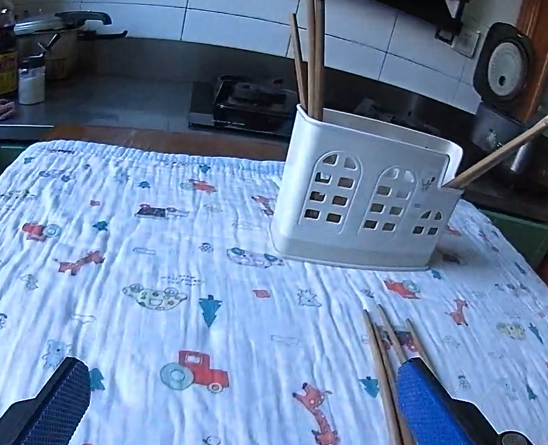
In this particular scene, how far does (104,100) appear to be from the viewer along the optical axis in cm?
77.9

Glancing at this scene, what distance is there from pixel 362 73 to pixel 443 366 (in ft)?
3.619

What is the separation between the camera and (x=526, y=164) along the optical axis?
3.078ft

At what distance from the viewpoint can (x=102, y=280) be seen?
29.4 centimetres

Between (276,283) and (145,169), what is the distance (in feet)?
0.845

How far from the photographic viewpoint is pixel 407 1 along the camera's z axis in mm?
1014

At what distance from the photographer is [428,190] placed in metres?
0.362

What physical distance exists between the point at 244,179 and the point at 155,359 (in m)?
0.319

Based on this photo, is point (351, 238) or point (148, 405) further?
point (351, 238)

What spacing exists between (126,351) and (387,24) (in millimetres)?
1242

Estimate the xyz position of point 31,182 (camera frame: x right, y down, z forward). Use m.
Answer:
(-0.296, -0.055, 0.401)

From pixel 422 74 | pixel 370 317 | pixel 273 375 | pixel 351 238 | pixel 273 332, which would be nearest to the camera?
pixel 273 375

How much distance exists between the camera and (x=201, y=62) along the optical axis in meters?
1.070

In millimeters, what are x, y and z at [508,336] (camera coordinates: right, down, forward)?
(259, 117, 348)

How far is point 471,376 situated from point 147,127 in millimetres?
648

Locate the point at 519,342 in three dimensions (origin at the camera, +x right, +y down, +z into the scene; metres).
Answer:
(0.276, 0.125, 0.344)

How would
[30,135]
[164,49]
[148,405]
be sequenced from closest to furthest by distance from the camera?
1. [148,405]
2. [30,135]
3. [164,49]

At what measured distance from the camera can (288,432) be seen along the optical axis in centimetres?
21.5

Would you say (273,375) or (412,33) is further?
(412,33)

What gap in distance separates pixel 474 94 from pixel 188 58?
105.2 centimetres

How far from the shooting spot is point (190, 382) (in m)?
0.232

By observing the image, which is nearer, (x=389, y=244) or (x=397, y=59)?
(x=389, y=244)

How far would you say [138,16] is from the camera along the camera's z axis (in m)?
0.979
